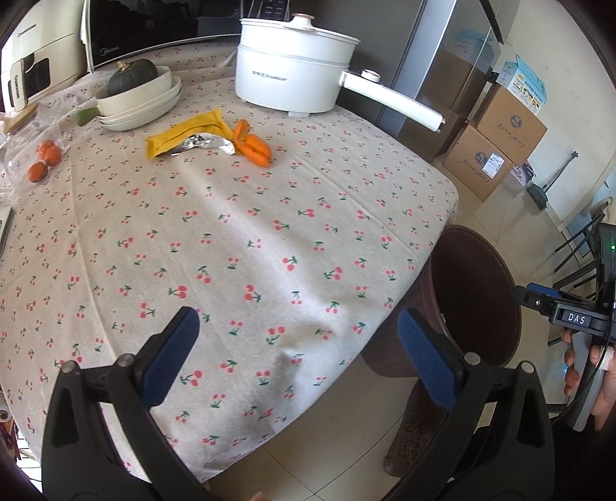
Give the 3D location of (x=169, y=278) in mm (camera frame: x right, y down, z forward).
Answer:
(-116, 33, 191)

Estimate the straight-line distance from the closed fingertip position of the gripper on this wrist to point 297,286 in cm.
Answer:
7.3

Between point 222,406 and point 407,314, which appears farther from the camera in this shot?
point 222,406

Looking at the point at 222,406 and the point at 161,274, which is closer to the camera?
the point at 222,406

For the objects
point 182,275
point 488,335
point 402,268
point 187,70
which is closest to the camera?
point 182,275

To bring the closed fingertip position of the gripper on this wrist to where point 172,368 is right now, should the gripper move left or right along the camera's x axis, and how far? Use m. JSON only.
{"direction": "left", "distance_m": 0.049}

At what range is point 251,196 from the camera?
0.826ft

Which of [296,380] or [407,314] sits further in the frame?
[296,380]

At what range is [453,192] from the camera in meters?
0.36

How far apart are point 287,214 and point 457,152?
47.88 inches

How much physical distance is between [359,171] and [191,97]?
377 mm

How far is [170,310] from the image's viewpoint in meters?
0.18

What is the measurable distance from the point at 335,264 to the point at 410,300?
0.17m

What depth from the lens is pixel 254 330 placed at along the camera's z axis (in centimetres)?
18.3

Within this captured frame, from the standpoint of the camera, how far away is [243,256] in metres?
0.22

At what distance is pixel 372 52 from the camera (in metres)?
0.44

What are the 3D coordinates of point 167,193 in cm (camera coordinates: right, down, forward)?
(-15.3, -5.8, 24.6)

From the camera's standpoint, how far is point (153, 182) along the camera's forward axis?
25.0cm

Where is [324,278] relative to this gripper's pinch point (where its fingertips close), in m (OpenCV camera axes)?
(0.024, -0.003, 0.077)

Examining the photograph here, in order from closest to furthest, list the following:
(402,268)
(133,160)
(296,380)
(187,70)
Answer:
(296,380), (402,268), (133,160), (187,70)

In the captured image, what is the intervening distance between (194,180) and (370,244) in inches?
8.48

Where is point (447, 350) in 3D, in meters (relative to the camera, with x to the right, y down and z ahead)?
(0.055, 0.040, 0.068)

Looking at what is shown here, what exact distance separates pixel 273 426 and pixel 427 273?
0.846 feet

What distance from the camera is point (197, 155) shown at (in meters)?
0.28

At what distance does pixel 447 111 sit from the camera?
2.159ft

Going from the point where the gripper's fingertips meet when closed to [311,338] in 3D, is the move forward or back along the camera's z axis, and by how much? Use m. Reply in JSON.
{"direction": "forward", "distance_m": 0.045}

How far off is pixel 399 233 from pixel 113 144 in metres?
0.45
